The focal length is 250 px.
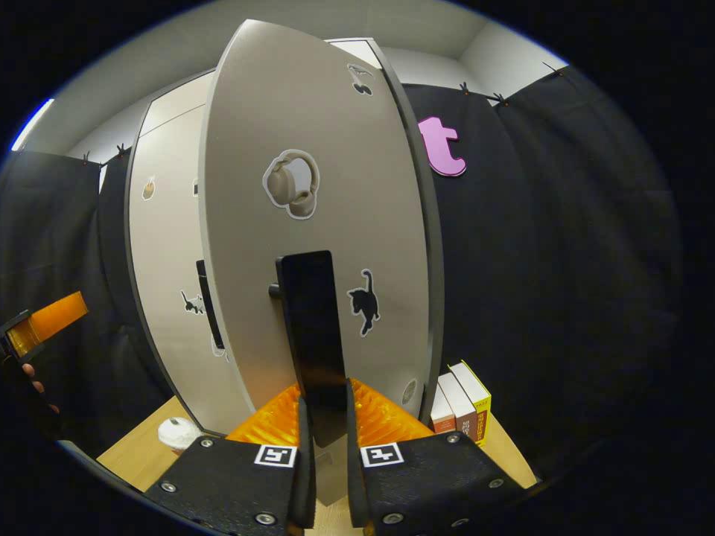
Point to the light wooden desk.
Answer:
(135, 454)

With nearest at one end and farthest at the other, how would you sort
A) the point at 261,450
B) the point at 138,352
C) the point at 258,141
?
the point at 261,450
the point at 258,141
the point at 138,352

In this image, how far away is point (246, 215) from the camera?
11.1 cm

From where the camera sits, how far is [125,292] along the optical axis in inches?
20.93

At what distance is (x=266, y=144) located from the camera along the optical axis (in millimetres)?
115

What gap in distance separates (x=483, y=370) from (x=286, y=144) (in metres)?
0.97

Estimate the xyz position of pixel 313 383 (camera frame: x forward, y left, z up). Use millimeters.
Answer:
(116, 23, -73)

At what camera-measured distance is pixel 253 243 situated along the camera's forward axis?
0.375ft

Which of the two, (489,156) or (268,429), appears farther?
(489,156)

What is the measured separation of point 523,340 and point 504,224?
490mm

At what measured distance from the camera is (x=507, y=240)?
0.70 m

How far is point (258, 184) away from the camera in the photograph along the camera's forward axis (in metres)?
0.12

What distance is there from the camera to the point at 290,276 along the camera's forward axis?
0.11m

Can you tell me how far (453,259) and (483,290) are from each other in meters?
0.17

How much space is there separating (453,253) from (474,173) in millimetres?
324

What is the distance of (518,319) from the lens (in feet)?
2.32

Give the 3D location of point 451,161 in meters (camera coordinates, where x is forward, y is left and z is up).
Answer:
(0.677, -0.324, 0.397)

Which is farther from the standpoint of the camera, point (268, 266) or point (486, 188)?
point (486, 188)
